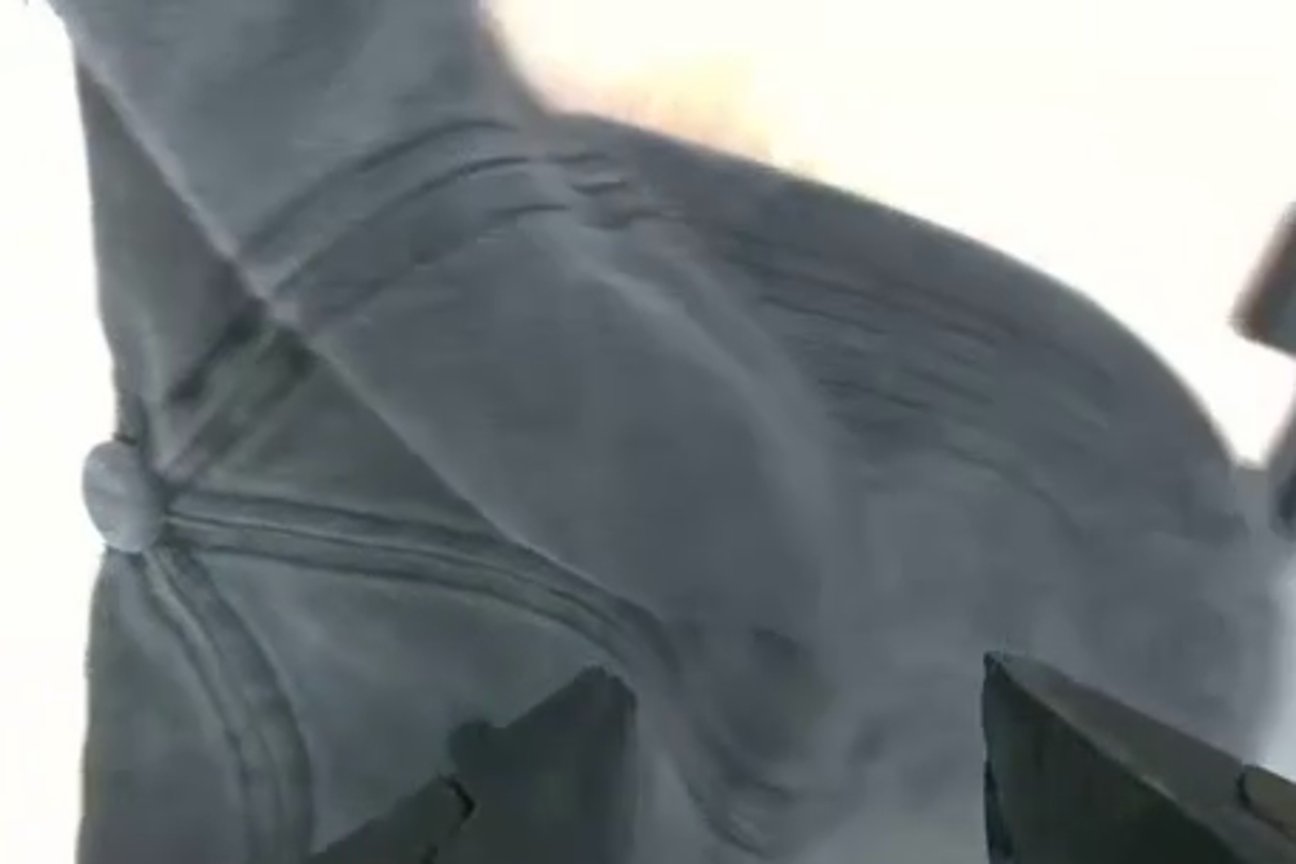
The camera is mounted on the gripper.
Measuring each object's horizontal distance from the right edge of the image, which is closer, the crown at (768, 541) or the top button at (123, 495)?
the crown
From the camera's angle, does the crown at (768, 541) head right if it's pushed at the top button at (123, 495)?
no
